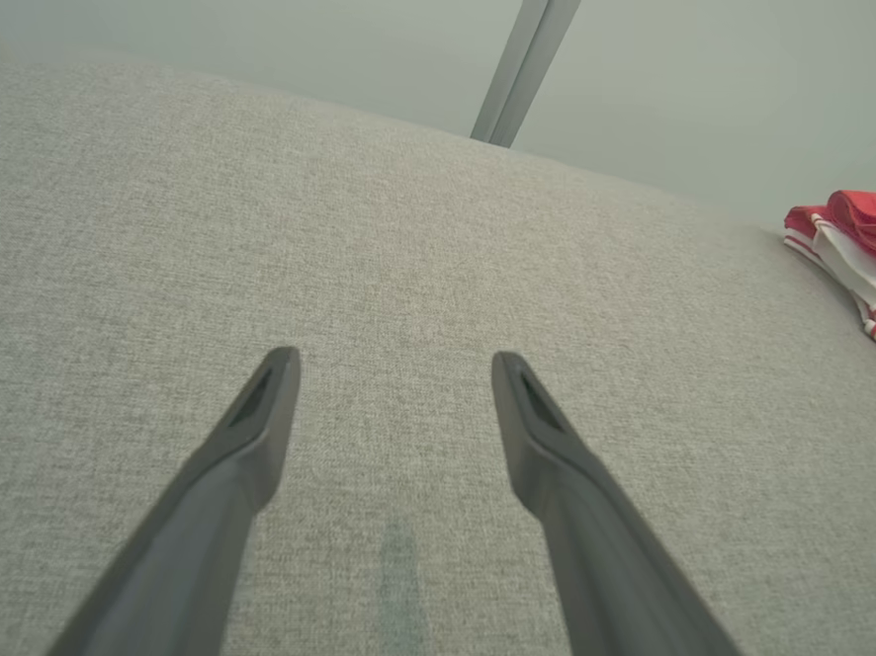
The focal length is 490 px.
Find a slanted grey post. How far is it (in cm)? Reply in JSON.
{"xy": [523, 68], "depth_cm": 57.4}
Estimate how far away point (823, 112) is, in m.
0.62
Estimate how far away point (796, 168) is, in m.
0.68
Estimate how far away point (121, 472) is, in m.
0.12
